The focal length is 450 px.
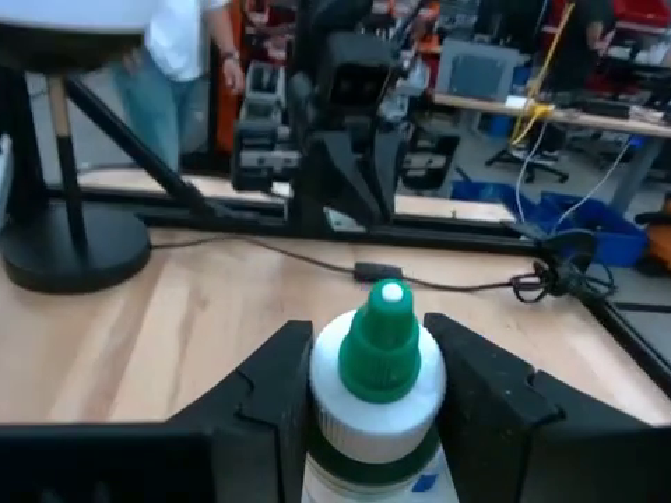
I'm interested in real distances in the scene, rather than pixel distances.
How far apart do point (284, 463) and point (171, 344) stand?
389mm

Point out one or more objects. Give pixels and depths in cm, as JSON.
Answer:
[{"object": "green cap", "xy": [375, 394], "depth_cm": 8.2}]

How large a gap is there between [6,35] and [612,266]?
275.5 centimetres

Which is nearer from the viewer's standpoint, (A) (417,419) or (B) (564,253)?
(A) (417,419)

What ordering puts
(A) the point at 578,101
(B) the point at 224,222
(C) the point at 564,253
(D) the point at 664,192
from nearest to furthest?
(B) the point at 224,222, (C) the point at 564,253, (A) the point at 578,101, (D) the point at 664,192

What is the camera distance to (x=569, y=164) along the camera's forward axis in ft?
12.335

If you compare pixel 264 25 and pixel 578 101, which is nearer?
pixel 264 25

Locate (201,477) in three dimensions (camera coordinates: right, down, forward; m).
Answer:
(-0.011, 0.019, 0.038)

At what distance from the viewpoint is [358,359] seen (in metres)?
0.081

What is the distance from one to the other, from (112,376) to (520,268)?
533 mm

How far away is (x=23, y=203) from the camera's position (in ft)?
1.750

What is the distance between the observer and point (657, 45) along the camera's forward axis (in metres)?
3.629

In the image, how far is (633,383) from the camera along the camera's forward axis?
0.480 meters

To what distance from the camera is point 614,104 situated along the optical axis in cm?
234.1

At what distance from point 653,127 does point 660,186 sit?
1.516 metres

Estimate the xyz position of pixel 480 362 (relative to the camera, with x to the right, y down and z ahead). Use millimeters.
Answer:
(25, 19, 79)

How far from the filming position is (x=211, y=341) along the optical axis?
436 mm

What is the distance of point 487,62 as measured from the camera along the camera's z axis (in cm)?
200.7
